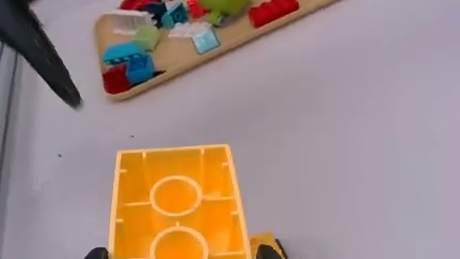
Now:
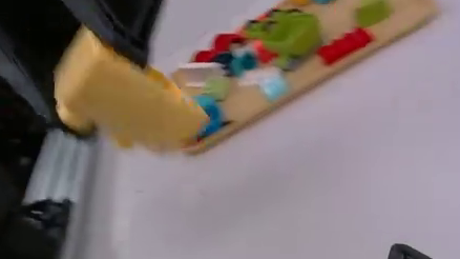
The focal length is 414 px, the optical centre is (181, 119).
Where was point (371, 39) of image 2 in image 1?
[296, 6]
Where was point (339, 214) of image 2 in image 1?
[263, 160]
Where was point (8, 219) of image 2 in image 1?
out of view
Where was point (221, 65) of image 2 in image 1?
[150, 15]
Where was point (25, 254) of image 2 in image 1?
out of view
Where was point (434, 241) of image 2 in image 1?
[341, 183]
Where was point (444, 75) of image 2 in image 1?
[357, 44]
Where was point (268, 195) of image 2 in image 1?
[197, 142]
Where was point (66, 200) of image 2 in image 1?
out of view
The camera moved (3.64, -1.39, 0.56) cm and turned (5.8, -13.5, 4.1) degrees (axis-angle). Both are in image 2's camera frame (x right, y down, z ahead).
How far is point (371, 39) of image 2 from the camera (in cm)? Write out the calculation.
In image 1: (296, 6)
Lens distortion: small
With the camera's turn undone = (296, 6) rotated by (-5.8, 13.5, -4.1) degrees = (398, 29)
Parallax in x = 398 − 371 = 27 px
Pixels from centre = 398 − 181 = 217 px
Depth = (focal length × move right − pixels from centre × move ahead) ÷ parallax = (414 × 3.64 − 217 × 0.56) ÷ 27 = (1506.96 − 121.52) ÷ 27 = 1385.44 ÷ 27 = 51.3 cm
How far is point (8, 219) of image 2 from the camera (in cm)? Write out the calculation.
In image 1: out of view, so can't triangulate
Depth by eye ≈ 46.0 cm
